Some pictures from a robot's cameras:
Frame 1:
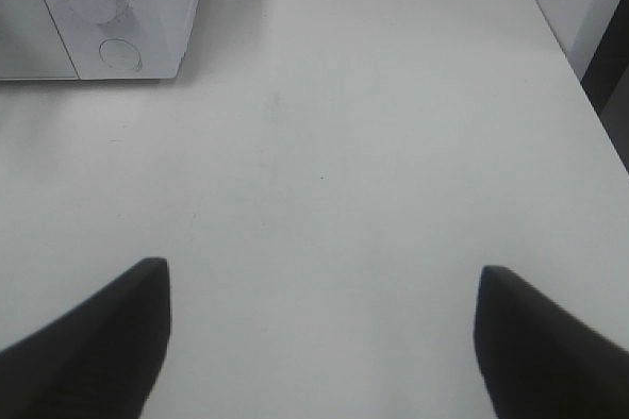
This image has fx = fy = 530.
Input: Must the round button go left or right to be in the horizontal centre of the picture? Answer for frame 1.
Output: right
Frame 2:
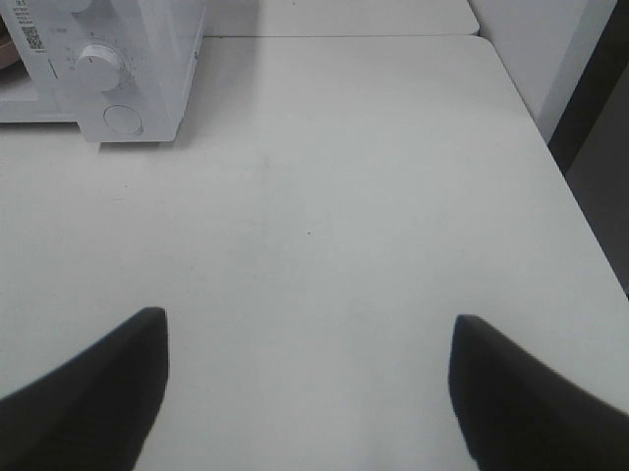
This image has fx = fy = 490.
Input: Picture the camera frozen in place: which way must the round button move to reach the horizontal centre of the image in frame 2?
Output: right
